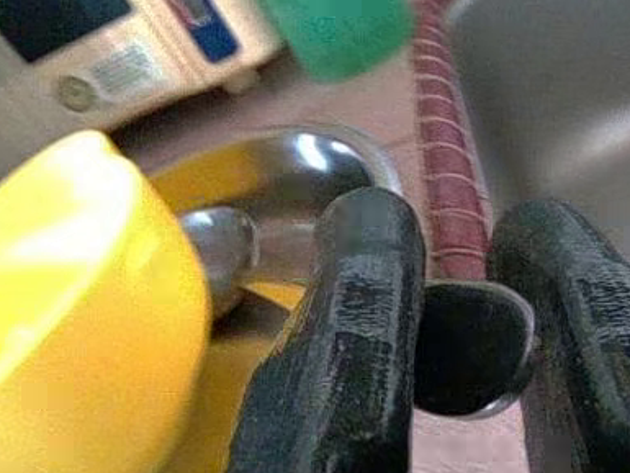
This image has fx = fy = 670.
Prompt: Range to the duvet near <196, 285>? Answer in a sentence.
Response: The camera can't see the duvet from here.

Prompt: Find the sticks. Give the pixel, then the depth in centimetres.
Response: I can't spot any sticks.

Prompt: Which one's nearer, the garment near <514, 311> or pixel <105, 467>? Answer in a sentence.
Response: I can't spot any garment.

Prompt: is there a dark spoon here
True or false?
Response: True

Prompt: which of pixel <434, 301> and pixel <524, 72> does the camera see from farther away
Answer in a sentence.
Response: It would be pixel <524, 72>.

